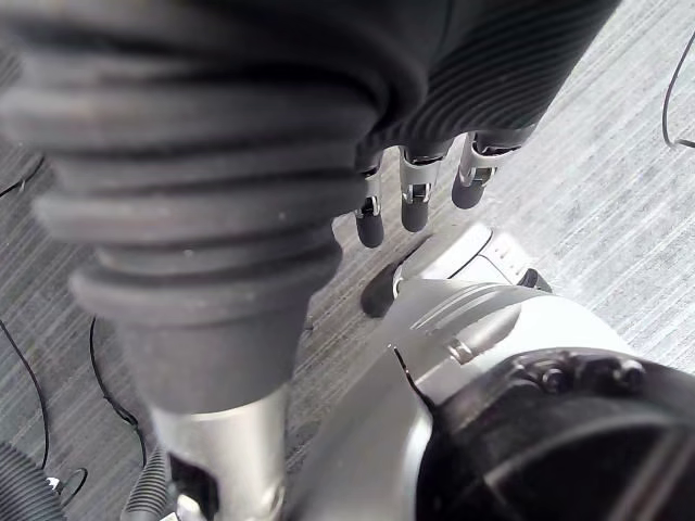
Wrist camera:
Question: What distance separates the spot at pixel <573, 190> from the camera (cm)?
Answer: 56.5cm

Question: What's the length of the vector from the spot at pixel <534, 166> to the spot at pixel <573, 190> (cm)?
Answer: 7.9cm

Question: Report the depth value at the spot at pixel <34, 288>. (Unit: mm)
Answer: 675mm

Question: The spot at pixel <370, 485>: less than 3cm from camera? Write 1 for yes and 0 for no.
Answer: 0

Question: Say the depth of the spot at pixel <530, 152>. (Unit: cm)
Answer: 56.3cm

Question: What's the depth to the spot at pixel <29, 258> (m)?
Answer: 0.669m

